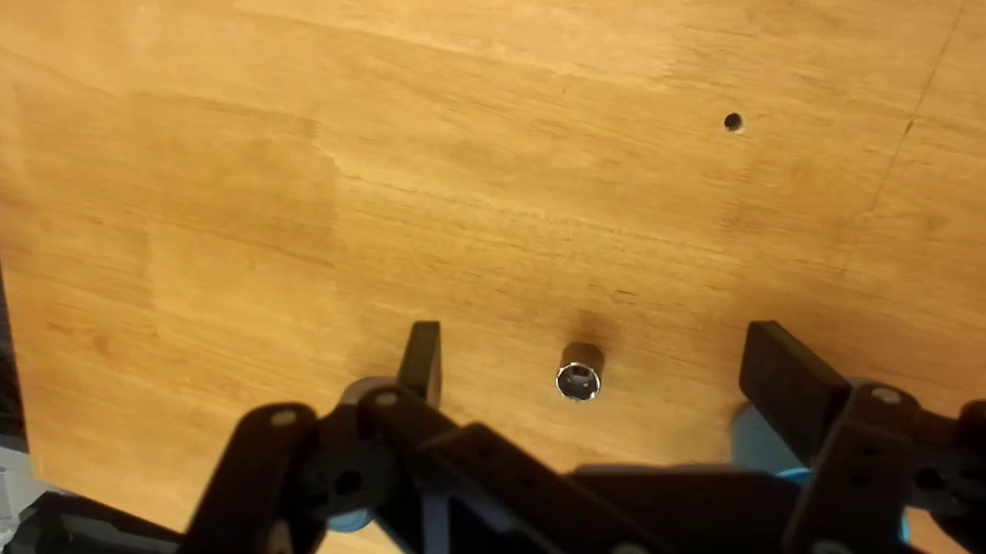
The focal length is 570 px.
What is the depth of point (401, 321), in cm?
38.8
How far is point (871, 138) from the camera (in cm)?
28.4
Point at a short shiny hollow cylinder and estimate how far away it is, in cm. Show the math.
Location: (583, 360)
Edge pixels: (574, 400), (586, 343)
Span in pixels = √((586 - 574)² + (400 - 343)²) = 58 px
Actual span ≈ 3.7 cm
Distance from the camera = focal length · actual span / span in pixels = 570 · 3.7 / 58 = 36.4 cm
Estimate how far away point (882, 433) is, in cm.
9.6
